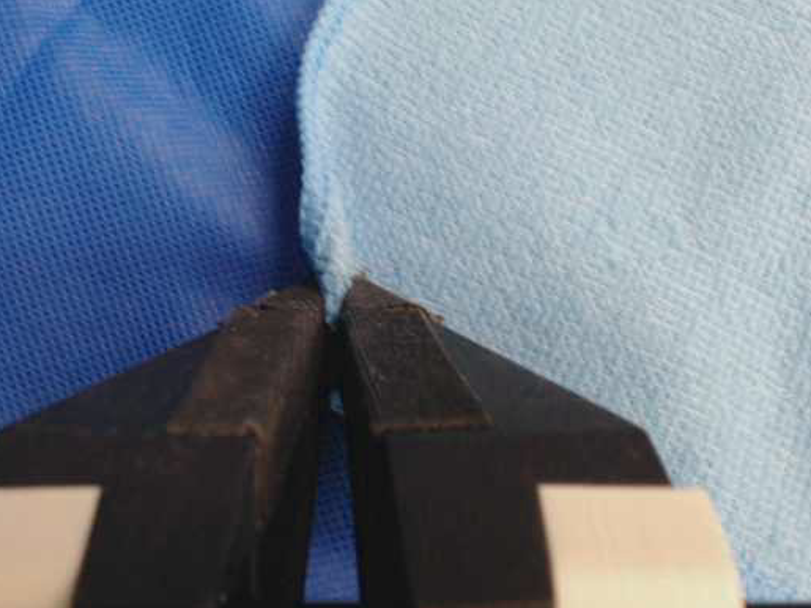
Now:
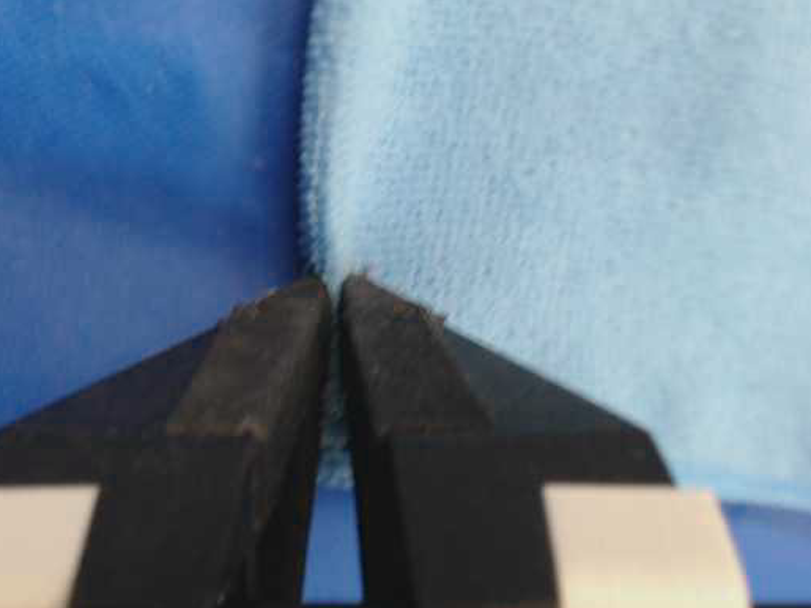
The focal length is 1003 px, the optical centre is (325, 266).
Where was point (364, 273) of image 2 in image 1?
moved
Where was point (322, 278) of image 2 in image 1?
moved
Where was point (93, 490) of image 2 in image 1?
on the gripper
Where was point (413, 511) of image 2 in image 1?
on the gripper
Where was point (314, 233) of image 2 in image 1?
moved
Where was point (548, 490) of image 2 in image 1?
on the gripper
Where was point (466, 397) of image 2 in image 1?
on the gripper
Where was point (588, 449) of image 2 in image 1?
on the gripper
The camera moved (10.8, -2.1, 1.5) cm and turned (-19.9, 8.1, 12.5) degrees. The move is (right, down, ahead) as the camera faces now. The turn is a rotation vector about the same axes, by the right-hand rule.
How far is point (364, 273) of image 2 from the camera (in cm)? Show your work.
Same point in image 1: it moved, so can't triangulate
Depth ≈ 15.5 cm
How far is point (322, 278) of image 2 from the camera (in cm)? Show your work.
Same point in image 1: it moved, so can't triangulate
Depth ≈ 15.1 cm
